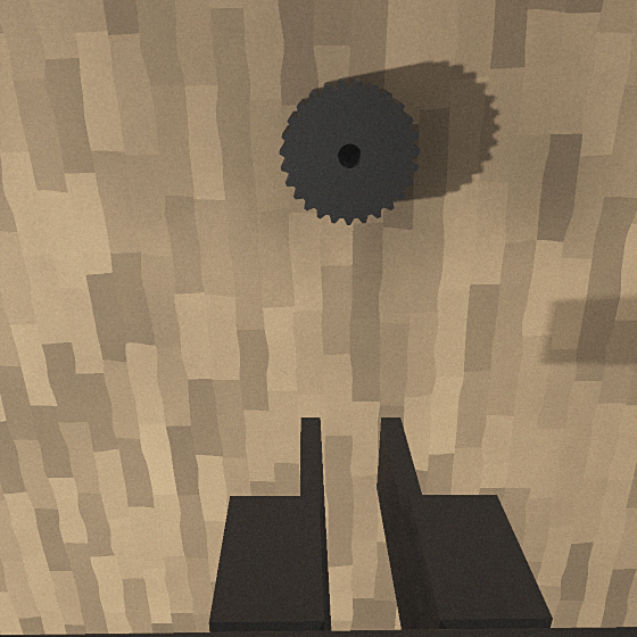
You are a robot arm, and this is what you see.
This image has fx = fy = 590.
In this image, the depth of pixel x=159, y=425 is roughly 18.3 centimetres.
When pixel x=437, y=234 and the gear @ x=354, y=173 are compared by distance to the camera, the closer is the gear @ x=354, y=173.
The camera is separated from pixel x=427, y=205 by 15.4 centimetres.
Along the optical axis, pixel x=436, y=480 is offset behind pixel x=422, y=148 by 4.1 centimetres.
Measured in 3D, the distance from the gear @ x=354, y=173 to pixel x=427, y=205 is 2.9 centimetres.
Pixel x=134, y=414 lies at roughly 18.1 centimetres from the camera.
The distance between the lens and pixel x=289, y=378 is 17.5 centimetres.
